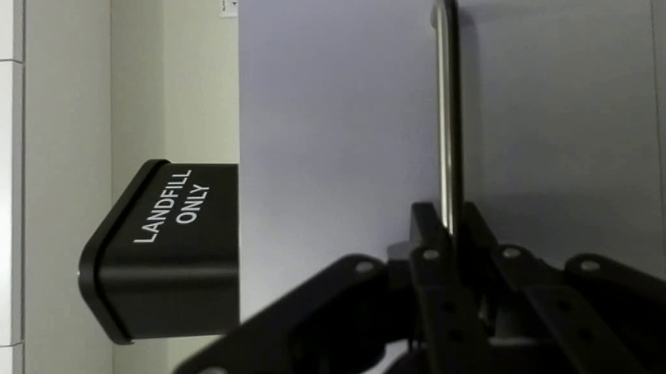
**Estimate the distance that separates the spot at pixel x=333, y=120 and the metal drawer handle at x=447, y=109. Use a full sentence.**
The distance of the spot at pixel x=333, y=120 from the metal drawer handle at x=447, y=109 is about 41 millimetres.

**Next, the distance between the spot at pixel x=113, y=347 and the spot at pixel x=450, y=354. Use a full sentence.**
Going straight from the spot at pixel x=113, y=347 to the spot at pixel x=450, y=354 covers 1147 millimetres.

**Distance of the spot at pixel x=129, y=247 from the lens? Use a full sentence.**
From the lens, the spot at pixel x=129, y=247 is about 435 millimetres away.

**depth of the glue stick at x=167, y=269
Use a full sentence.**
This image doesn't seem to have a glue stick in it.

